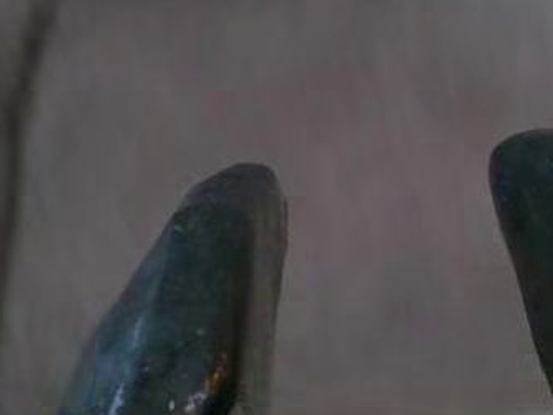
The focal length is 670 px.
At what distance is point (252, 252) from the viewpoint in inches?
2.72

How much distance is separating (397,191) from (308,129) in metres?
0.055

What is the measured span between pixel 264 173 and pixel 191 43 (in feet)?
0.940

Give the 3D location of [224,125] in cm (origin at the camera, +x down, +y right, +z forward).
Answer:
(-4.3, -2.7, 34.5)

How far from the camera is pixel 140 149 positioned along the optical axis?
0.350 m

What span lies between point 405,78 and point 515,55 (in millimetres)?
58

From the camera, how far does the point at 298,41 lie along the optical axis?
347 mm

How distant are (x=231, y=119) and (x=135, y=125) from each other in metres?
0.052

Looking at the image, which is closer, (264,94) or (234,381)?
(234,381)

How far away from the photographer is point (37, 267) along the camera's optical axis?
355mm

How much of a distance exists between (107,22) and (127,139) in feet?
0.243

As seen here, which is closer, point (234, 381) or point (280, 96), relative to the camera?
point (234, 381)

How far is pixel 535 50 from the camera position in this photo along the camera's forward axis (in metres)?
0.328

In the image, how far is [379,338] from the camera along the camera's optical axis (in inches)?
13.87

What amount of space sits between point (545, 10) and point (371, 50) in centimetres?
9.3

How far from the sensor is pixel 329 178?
0.335m

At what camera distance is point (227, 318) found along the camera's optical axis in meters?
0.062

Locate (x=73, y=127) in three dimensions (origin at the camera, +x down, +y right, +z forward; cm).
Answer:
(-4.4, -10.9, 35.8)

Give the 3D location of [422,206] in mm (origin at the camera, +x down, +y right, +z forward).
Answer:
(-1, 73, 331)

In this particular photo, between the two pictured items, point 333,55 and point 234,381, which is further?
point 333,55

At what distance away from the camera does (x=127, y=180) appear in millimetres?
349
